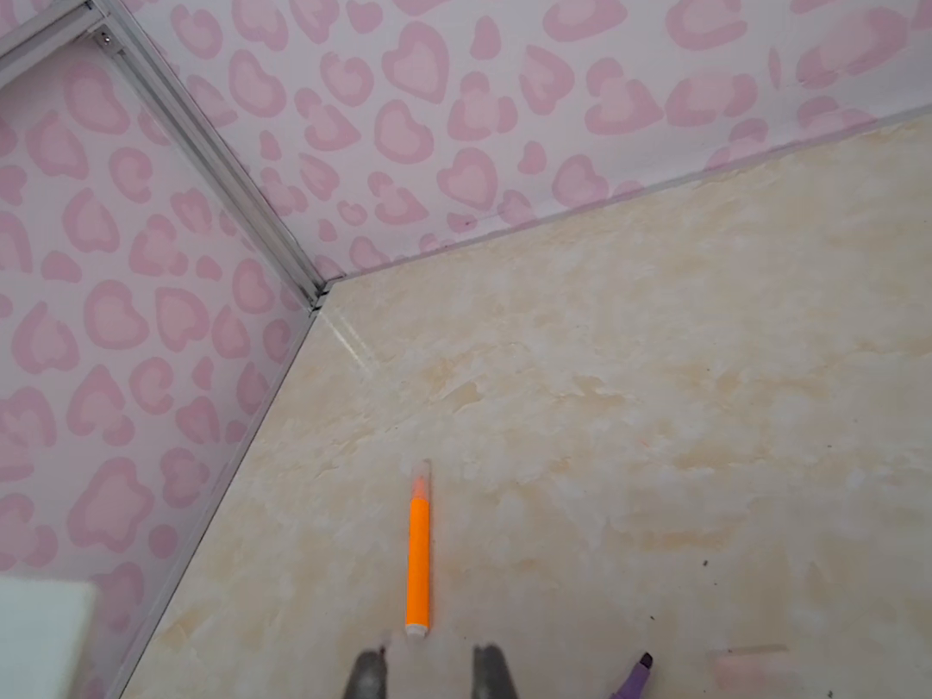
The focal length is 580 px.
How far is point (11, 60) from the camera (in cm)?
53.6
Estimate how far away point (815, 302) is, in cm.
40.2
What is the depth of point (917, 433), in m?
0.319
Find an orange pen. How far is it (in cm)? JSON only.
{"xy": [419, 611], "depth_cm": 39.1}
